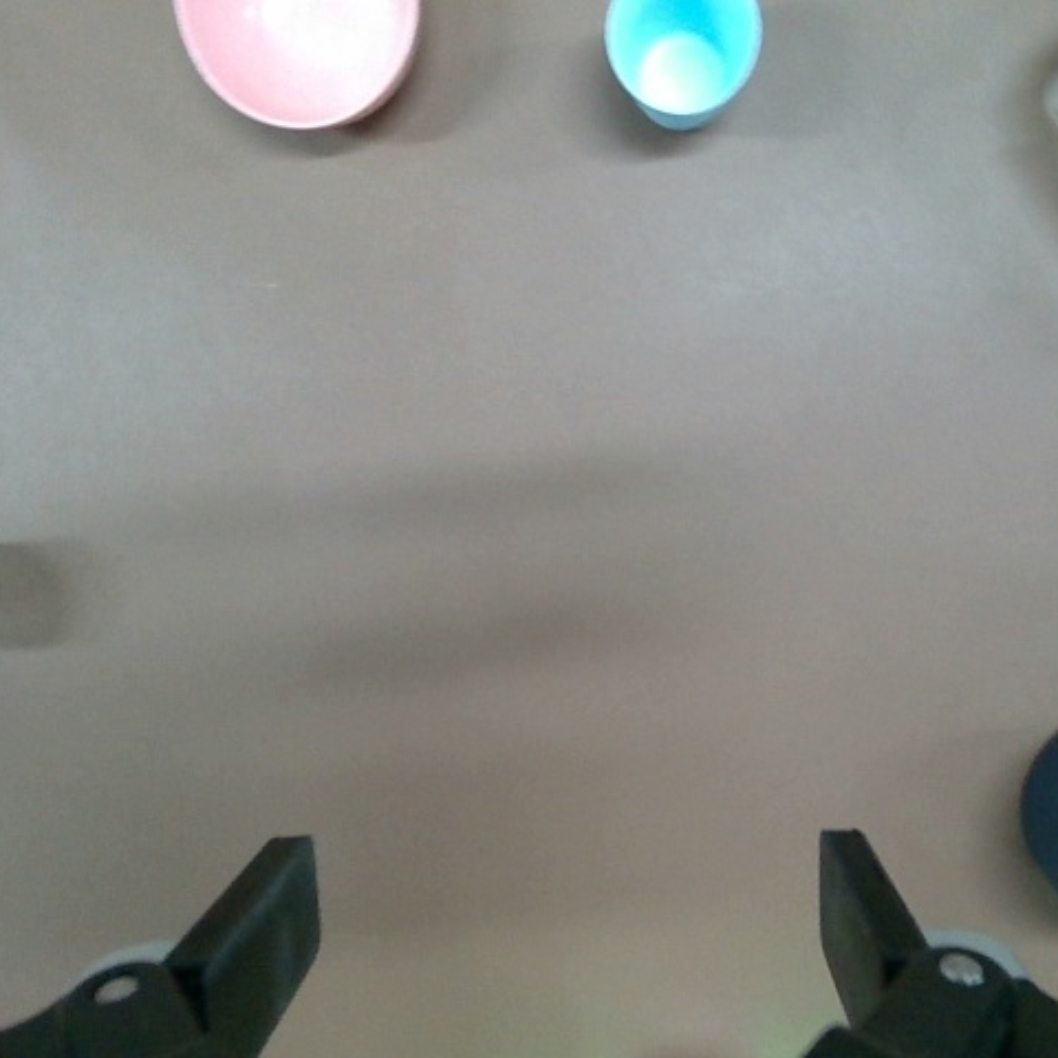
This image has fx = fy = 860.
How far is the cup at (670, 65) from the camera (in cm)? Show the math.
Real span ~ 7.9 cm
Opposite edges: (611, 65), (754, 65)
Span in pixels = 754 - 611 = 143 px
Depth = focal length * real span / span in pixels = 860 * 7.9 / 143 = 47.5 cm
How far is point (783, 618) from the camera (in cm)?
57.9
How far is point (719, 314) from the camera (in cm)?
53.8
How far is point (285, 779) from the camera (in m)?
0.628
